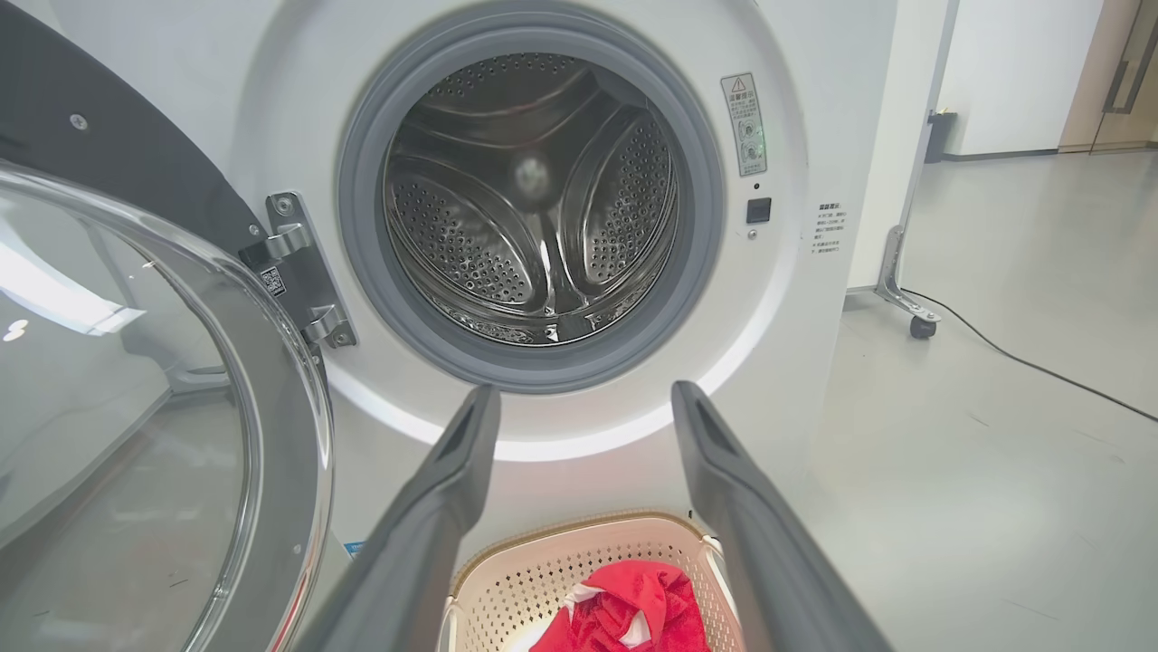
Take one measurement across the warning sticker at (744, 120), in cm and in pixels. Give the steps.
Real size ≈ 8.1 cm
Endpoints: (735, 75), (756, 173)
Size in the image = √((756 - 735)² + (173 - 75)²) = 100 px
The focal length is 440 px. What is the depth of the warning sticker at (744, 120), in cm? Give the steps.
Depth = focal length · real size / size in the image = 440 · 8.1 / 100 = 35.6 cm
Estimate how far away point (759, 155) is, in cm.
38.2
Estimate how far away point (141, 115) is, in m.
0.226
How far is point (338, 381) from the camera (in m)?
0.434
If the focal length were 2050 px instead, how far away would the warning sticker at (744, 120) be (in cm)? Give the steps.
Depth = focal length · real size / size in the image = 2050 · 8.1 / 100 = 166.1 cm
